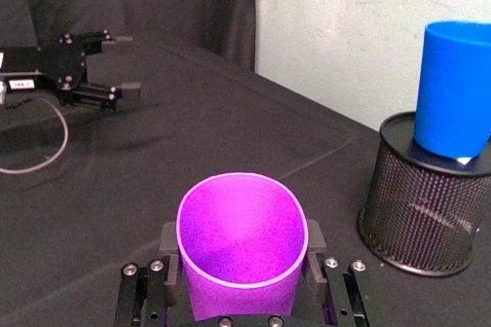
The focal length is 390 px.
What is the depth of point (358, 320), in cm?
12.4
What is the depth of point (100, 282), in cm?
28.7
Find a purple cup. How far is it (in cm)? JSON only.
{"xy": [243, 229], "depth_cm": 17.6}
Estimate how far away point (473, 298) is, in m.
0.269
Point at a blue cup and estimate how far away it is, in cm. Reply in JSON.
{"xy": [473, 60], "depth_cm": 22.1}
